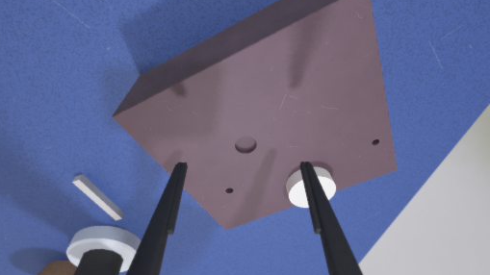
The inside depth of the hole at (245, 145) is 4 mm.
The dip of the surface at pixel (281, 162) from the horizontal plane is 0°.
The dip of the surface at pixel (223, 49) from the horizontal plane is 90°.
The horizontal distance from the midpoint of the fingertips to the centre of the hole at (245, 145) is 20 mm.
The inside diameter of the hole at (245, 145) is 16 mm.
